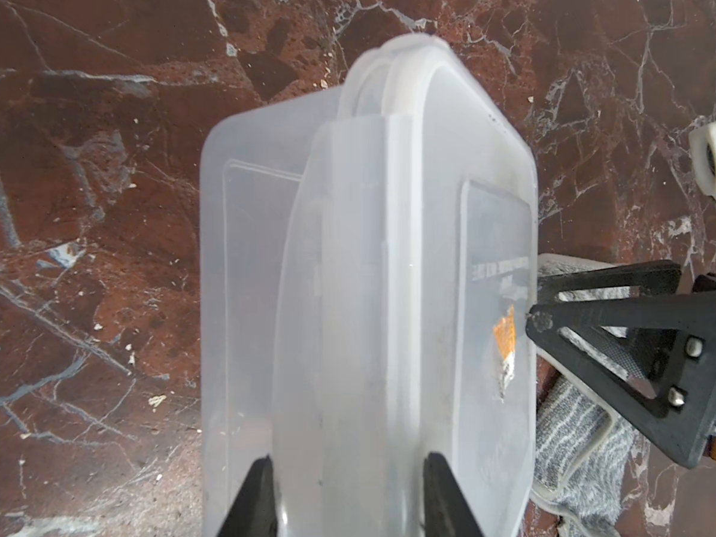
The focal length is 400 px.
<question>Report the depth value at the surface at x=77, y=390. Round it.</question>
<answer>About 18 centimetres.</answer>
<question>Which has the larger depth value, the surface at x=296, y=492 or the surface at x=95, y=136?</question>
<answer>The surface at x=95, y=136.</answer>
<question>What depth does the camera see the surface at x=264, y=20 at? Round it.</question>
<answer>About 21 centimetres.</answer>
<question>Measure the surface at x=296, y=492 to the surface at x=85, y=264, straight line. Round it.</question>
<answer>About 15 centimetres.</answer>
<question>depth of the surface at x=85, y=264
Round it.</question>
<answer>About 18 centimetres.</answer>
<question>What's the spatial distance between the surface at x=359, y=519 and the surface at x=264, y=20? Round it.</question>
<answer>About 22 centimetres.</answer>
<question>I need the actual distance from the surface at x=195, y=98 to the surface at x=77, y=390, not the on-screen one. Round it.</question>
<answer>About 14 centimetres.</answer>
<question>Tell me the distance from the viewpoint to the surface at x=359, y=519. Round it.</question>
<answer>About 8 centimetres.</answer>
